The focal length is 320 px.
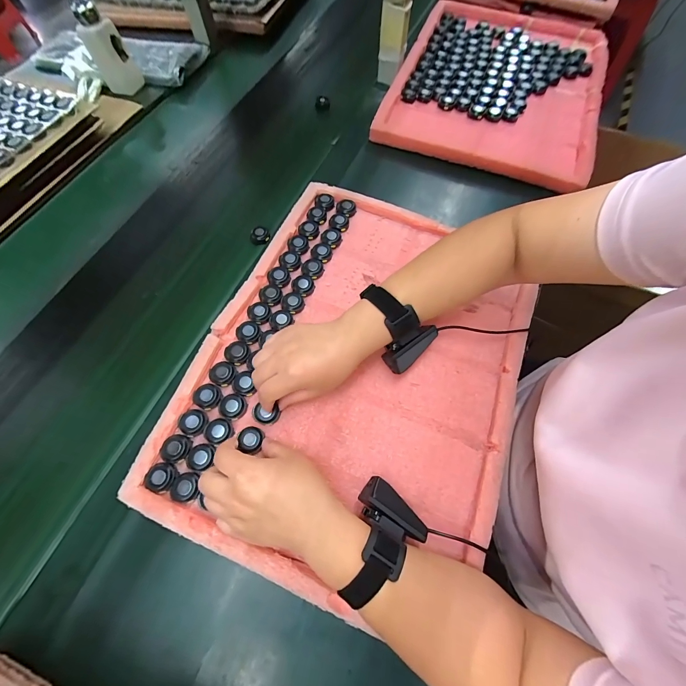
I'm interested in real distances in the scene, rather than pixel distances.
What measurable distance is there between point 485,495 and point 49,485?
53.1 centimetres

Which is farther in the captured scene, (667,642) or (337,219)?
(337,219)

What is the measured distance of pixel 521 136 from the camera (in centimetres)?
60.2

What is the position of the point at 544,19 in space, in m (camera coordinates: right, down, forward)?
(0.479, -0.770, 0.755)

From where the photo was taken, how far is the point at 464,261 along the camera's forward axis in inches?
13.49

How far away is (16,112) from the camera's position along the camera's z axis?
591 mm

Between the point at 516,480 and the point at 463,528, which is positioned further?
the point at 516,480

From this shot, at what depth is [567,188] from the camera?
0.535m

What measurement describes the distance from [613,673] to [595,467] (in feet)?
0.414

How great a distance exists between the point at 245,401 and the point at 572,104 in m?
0.823

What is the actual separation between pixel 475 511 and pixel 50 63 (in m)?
1.239

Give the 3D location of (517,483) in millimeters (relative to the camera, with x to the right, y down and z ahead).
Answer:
(207, 166, 375)

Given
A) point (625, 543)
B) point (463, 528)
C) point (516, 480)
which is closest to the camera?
point (625, 543)

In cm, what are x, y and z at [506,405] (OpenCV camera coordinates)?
(19.4, 7.5, 37.7)

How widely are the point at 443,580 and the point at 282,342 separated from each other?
256mm

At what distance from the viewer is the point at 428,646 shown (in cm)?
25.0

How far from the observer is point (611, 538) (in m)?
0.228

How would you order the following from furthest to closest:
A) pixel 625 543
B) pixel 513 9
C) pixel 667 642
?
pixel 513 9
pixel 625 543
pixel 667 642

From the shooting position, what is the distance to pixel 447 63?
0.666 meters

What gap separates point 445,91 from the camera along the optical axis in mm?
631

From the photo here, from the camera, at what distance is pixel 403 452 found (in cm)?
36.2

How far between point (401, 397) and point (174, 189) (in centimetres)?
58.2

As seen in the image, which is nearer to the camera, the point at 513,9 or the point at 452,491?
the point at 452,491
